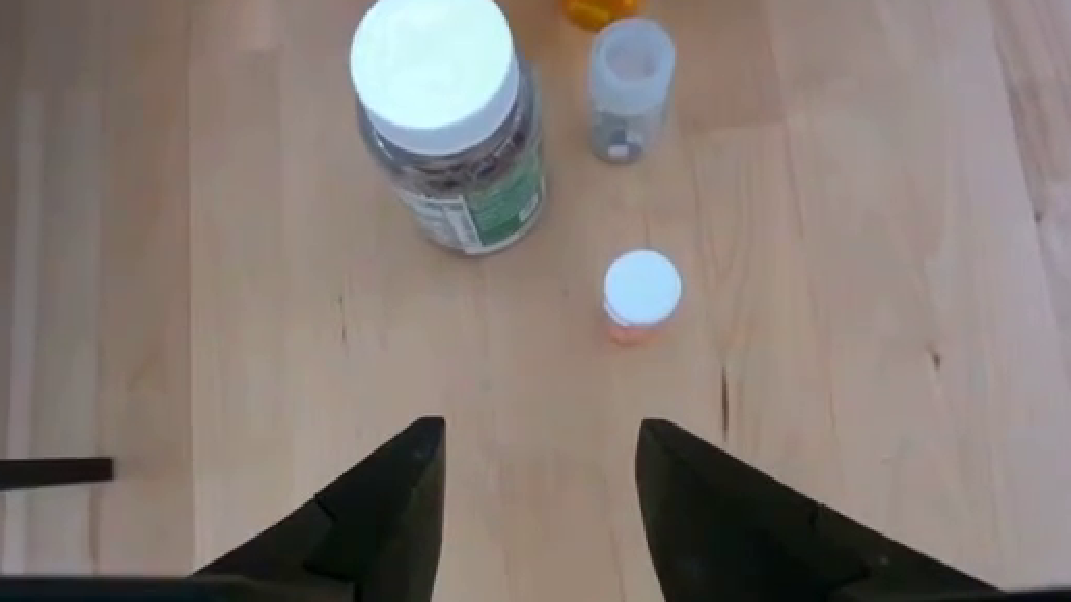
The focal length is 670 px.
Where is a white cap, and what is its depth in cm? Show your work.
Pixel: (436, 73)
Edge pixels: (351, 67), (517, 67)
Apparent span = 517 - 351 = 166 px
True span ≈ 4.9 cm
Depth = focal length · true span / apparent span = 670 · 4.9 / 166 = 19.8 cm
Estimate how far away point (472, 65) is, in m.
0.197
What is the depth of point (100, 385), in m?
0.315
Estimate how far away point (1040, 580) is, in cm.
26.1
